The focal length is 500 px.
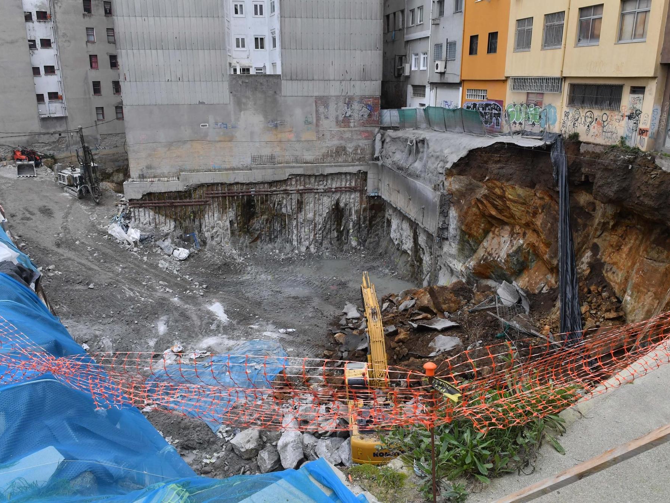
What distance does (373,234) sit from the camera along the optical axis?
24.0 meters

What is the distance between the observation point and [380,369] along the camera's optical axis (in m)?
11.6

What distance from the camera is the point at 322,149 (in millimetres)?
23421

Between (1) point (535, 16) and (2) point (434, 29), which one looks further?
(2) point (434, 29)

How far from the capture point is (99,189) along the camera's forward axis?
913 inches

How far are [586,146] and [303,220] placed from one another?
42.5ft

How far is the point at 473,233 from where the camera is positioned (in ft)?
53.9

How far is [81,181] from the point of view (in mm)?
22524

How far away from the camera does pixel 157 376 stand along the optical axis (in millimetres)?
12307

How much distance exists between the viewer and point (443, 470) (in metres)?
5.17

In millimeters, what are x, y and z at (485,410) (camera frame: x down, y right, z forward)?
(1728, 1639, 5392)

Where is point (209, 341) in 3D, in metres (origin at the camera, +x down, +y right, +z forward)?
(2.59, -3.61, 14.48)

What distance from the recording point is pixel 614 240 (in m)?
12.5

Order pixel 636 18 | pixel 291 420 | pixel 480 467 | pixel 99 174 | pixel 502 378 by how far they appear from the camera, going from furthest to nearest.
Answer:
1. pixel 99 174
2. pixel 636 18
3. pixel 291 420
4. pixel 502 378
5. pixel 480 467

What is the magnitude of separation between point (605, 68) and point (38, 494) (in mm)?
15640

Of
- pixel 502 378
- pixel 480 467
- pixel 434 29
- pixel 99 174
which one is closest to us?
pixel 480 467

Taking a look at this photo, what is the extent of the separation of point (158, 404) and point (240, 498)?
17.6 feet

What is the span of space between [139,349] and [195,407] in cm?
490

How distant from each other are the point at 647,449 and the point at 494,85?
1819 centimetres

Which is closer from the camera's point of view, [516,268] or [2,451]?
[2,451]

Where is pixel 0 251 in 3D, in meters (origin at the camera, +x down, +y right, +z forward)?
(0.01, -7.06, 10.78)

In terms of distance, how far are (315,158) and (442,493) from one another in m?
19.8

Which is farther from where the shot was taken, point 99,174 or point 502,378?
point 99,174
